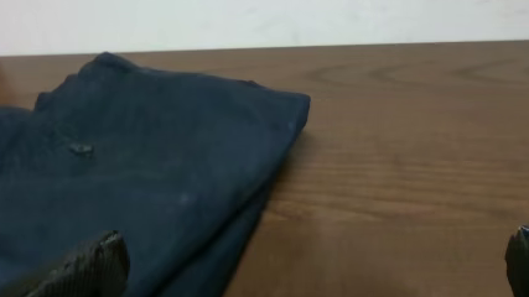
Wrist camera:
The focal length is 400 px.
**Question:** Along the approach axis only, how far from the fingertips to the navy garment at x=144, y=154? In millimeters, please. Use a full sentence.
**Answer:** The forward offset of the navy garment at x=144, y=154 from the gripper's fingertips along the tool axis is 193 mm.

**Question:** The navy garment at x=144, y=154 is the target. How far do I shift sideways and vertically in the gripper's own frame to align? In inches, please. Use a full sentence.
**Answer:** The gripper should go 5.3 in to the left and 3.9 in down.

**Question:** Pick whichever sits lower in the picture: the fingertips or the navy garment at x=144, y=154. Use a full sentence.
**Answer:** In the picture, the fingertips appear lower than the navy garment at x=144, y=154.

